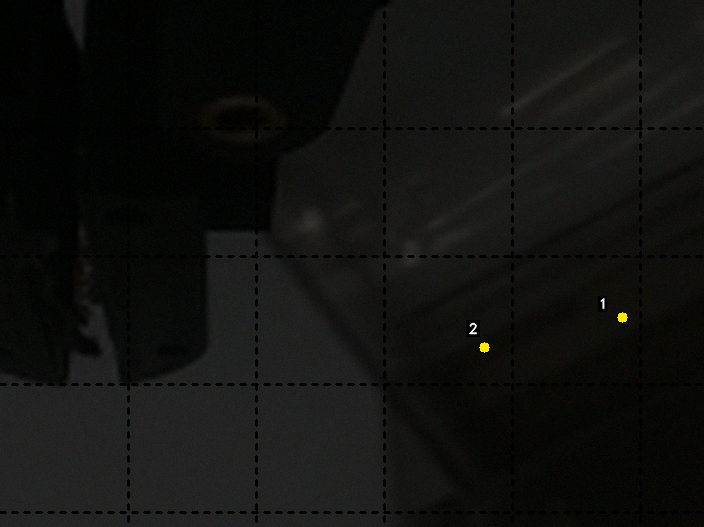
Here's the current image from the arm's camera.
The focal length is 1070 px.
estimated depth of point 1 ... 7.9 inches
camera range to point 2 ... 8.0 inches
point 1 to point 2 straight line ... 1.0 inches
